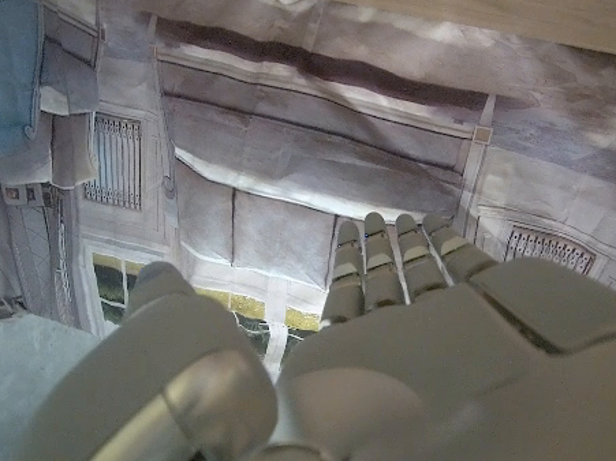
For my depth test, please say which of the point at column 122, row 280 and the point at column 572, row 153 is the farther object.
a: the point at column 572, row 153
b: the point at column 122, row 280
b
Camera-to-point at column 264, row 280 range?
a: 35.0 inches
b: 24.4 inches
b
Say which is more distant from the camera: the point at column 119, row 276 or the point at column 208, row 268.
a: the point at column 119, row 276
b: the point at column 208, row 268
a
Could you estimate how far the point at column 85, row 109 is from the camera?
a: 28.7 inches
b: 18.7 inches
a
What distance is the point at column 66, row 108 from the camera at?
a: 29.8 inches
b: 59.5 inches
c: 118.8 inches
a
